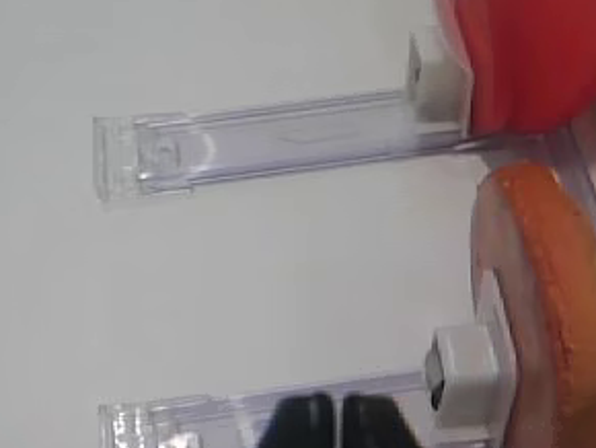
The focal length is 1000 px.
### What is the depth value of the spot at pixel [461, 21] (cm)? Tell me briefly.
34.9cm from the camera.

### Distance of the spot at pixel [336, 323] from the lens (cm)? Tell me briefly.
About 35.3cm.

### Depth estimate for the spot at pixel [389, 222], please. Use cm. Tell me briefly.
That's 37.3cm.

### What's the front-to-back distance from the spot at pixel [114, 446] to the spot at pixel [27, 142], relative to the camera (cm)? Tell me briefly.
by 5.5cm

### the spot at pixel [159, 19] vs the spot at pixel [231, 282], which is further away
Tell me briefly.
The spot at pixel [159, 19], it's more distant.

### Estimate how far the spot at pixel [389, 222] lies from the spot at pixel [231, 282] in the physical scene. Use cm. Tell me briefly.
I'd say 6.3cm.

